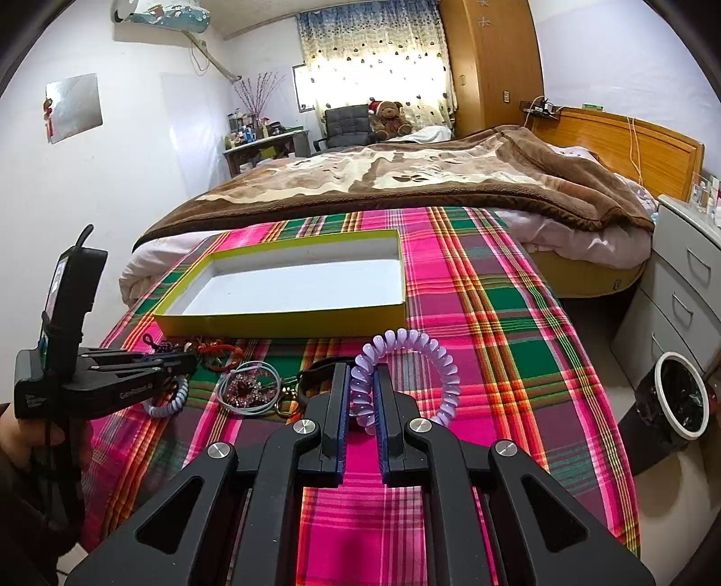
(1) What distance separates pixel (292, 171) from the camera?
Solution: 128 centimeters
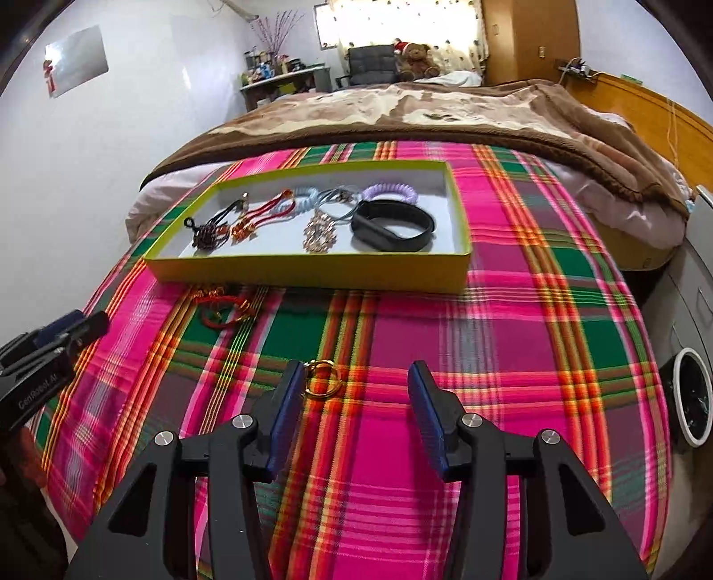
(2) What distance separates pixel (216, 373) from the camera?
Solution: 16 centimeters
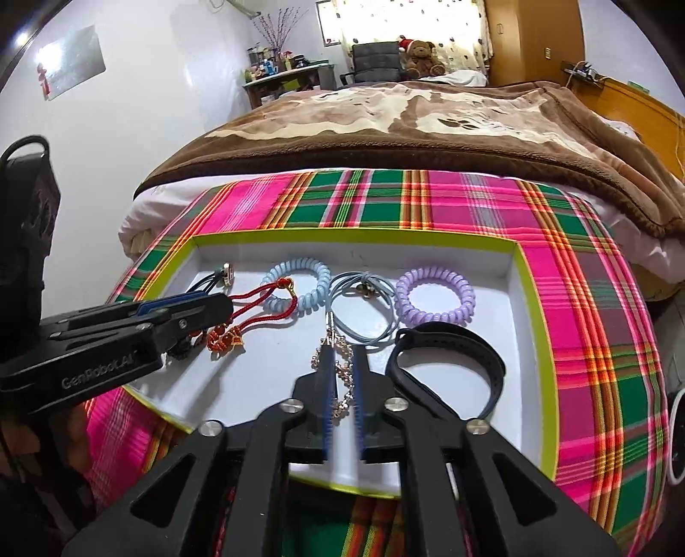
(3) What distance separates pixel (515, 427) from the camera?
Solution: 10 centimeters
